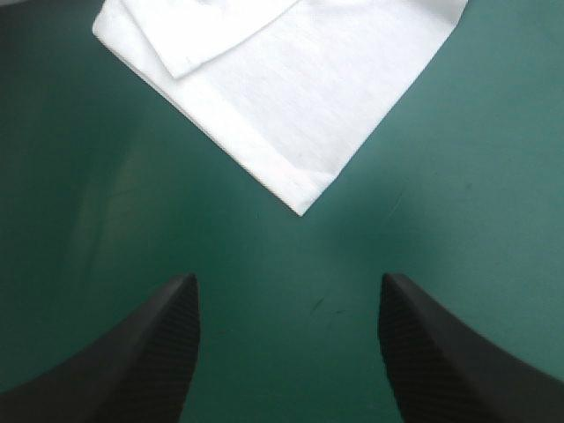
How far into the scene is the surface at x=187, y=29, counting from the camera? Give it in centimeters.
Approx. 28.5 cm

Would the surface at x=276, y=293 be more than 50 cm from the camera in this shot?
No

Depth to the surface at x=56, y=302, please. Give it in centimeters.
Approx. 31.0 cm

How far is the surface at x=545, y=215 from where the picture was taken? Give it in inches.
Approx. 9.5 in

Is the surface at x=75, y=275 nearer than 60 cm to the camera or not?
Yes

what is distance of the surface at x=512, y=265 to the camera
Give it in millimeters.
Approx. 246 mm

